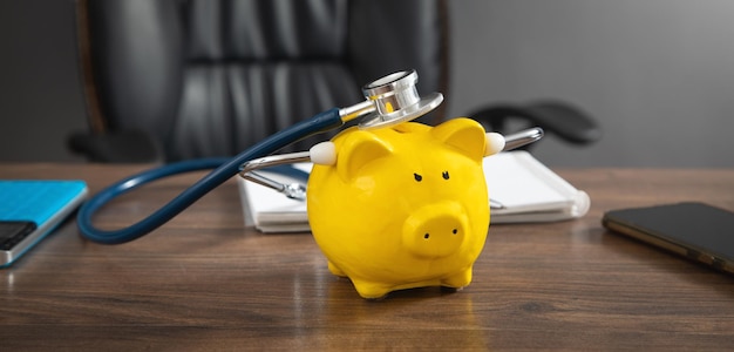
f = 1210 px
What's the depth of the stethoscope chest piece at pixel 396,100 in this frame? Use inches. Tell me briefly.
It's 25.1 in away.
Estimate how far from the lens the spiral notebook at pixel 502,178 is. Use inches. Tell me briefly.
Its depth is about 35.0 in.
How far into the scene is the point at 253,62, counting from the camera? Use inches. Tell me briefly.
The camera is 52.3 in from the point at 253,62.
